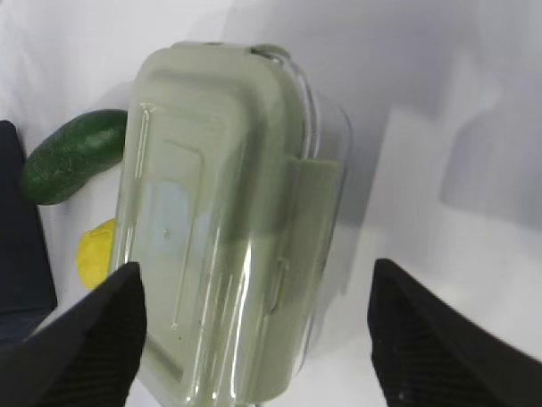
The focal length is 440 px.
### If y coordinates were measured upward from the bottom edge of the photo, which of the lemon or the cucumber would have the smaller y?
[A] the cucumber [B] the lemon
[B] the lemon

### After spinning the image half a turn, is the cucumber on the right-hand side?
[A] no [B] yes
[B] yes

### Reading the photo right to left like a line of Arabic text, do you come to the cucumber after or before the photo's centre?
[A] after [B] before
[A] after

### If pixel rows were numbered from the bottom of the photo upward, which of the lemon or the cucumber would sit on a higher-numbered row?
[A] the lemon [B] the cucumber
[B] the cucumber

### What sign is the lemon's horizontal offset from centre if leftward counts as positive, positive or negative?
[A] negative [B] positive
[B] positive

### Pushed sideways the short way to the frame's border, which border does the lemon hit, right or left?
[A] left [B] right
[A] left

